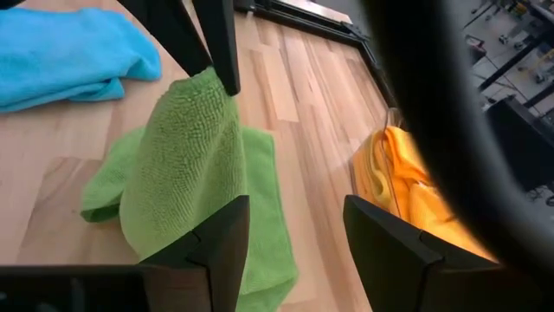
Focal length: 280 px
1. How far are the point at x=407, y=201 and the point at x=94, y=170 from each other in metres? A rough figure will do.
0.36 m
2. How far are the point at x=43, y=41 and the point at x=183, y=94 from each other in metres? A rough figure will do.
0.34 m
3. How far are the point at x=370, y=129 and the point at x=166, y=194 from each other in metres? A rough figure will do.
0.48 m
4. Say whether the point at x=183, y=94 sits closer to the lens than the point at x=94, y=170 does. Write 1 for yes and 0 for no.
1
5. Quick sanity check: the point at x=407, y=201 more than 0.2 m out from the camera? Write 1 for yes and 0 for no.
1
